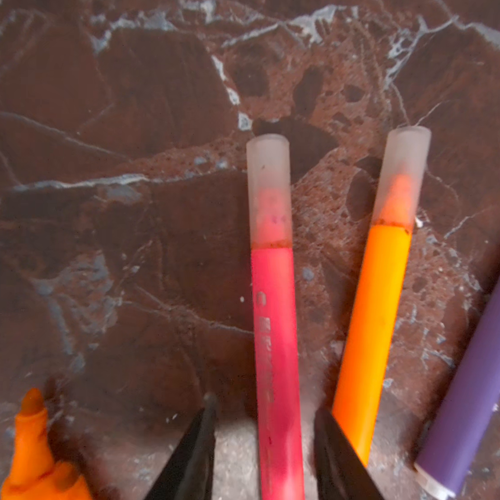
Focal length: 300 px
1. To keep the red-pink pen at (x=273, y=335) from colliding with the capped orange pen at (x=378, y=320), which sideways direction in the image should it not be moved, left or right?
Right.
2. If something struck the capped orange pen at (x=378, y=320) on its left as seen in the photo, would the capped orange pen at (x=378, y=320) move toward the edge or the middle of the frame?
The edge.
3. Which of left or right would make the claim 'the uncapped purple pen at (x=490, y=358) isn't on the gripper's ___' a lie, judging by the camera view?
Right.
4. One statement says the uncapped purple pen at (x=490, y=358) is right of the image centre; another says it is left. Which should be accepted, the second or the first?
The first.
